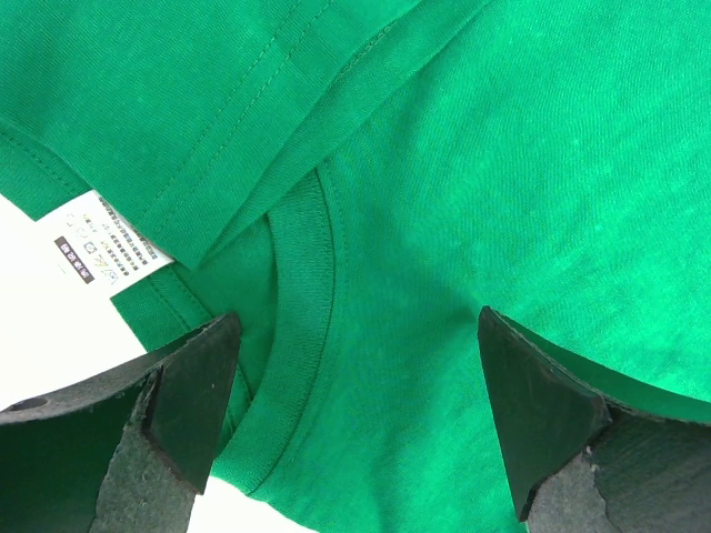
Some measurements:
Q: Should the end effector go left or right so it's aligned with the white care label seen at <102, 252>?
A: Left.
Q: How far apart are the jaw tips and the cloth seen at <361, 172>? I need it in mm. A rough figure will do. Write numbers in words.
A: Fifty millimetres.
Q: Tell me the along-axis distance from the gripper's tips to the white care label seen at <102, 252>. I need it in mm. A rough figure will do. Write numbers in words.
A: Twelve millimetres.
